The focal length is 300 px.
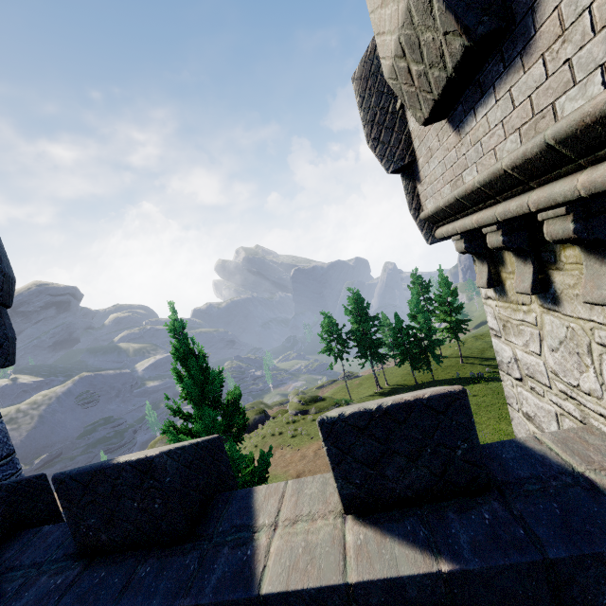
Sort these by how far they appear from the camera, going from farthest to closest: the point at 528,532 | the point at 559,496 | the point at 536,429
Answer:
the point at 536,429, the point at 559,496, the point at 528,532

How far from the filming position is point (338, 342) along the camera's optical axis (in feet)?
127

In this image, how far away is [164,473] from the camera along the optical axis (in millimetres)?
3086

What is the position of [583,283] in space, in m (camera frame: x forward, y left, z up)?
(2.53, -2.34, 0.16)

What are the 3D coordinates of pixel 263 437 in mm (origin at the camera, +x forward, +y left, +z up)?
(36469, 4730, -16240)

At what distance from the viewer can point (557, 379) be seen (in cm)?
351

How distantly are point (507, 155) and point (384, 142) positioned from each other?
2972 mm

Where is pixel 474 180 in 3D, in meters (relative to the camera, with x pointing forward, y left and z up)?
(3.05, -1.73, 1.23)

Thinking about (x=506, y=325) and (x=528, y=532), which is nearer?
(x=528, y=532)

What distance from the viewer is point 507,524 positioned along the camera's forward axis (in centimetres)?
236

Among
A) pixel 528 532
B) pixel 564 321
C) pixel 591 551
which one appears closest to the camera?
pixel 591 551

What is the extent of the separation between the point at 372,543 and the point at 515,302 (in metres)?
3.30

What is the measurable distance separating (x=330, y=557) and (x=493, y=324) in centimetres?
397

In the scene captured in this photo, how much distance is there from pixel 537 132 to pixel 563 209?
593mm

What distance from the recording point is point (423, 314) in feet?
112

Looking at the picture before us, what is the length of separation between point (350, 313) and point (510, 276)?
34.0 metres

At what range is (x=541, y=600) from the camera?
2098 millimetres

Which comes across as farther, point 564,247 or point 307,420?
point 307,420

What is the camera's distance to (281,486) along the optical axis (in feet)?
11.7

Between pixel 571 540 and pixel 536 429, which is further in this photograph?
pixel 536 429

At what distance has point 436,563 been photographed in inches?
87.4

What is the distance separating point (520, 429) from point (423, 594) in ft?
12.1

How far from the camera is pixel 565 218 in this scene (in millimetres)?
2293
